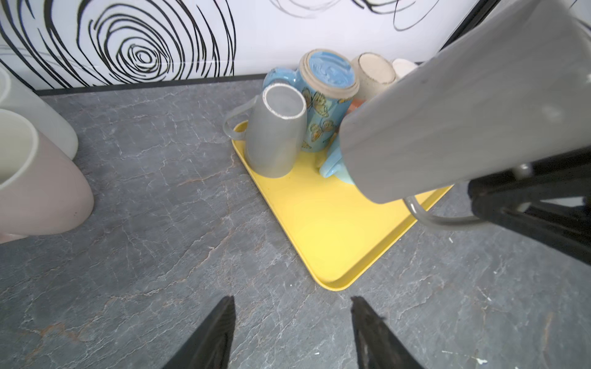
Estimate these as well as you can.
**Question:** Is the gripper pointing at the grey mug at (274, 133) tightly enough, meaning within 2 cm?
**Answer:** no

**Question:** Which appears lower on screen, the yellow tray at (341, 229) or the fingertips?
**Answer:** the fingertips

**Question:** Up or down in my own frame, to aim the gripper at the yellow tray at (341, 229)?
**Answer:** down

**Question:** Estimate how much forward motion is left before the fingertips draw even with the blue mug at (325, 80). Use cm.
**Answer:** approximately 22.1 cm

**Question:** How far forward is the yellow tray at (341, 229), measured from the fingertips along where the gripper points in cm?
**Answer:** approximately 18.1 cm

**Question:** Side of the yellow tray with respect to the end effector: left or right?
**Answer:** right

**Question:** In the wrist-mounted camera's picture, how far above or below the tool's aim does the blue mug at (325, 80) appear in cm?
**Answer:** 8.5 cm up

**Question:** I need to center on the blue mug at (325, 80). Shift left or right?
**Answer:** right

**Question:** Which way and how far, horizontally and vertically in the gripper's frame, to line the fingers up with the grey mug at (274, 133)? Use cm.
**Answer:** 1.9 cm left, then 3.3 cm up

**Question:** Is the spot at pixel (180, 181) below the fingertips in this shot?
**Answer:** no

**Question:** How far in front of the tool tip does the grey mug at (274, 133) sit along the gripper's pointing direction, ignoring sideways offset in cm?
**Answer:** approximately 18.0 cm

